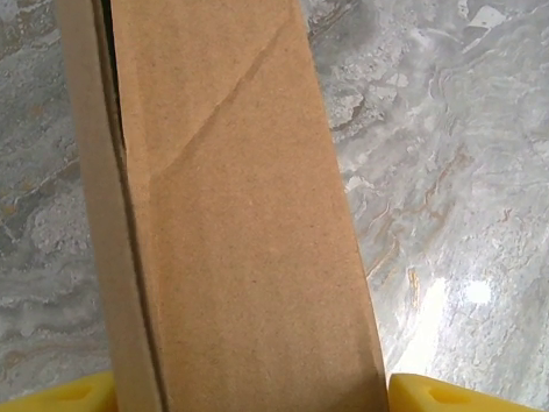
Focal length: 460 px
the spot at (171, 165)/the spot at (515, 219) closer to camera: spot at (171, 165)
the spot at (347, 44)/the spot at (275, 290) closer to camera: spot at (275, 290)
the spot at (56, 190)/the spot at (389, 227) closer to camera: spot at (56, 190)
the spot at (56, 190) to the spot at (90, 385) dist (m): 0.196
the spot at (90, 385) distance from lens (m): 0.080
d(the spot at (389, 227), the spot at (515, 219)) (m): 0.095
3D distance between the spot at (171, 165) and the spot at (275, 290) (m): 0.030
